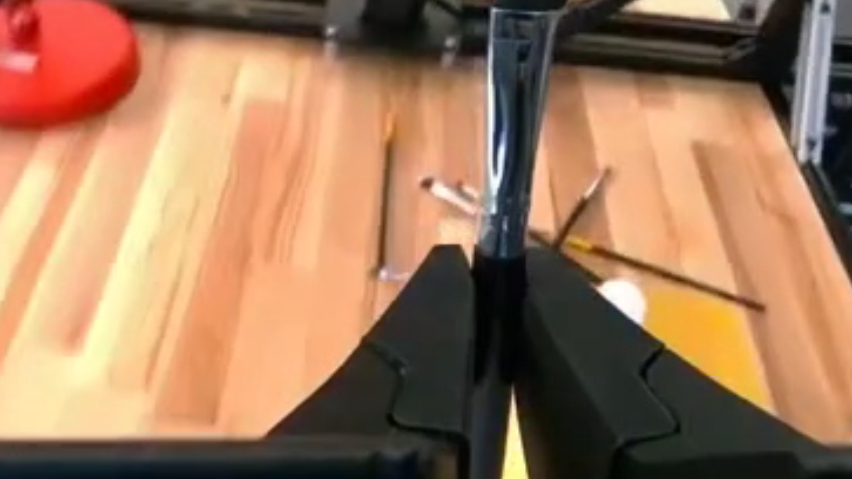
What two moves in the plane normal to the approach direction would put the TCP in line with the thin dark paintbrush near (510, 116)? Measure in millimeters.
right by 1 mm, then up by 28 mm
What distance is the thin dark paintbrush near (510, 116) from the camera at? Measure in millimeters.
about 96 mm
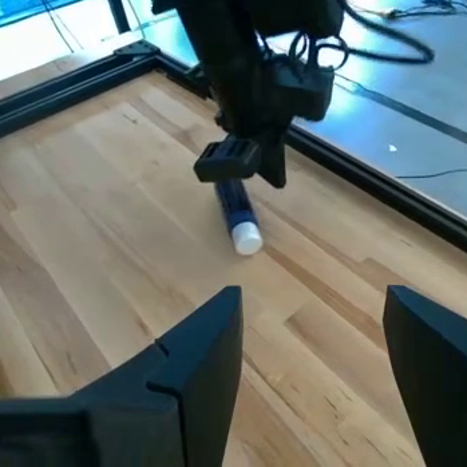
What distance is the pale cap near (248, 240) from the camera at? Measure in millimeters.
about 432 mm
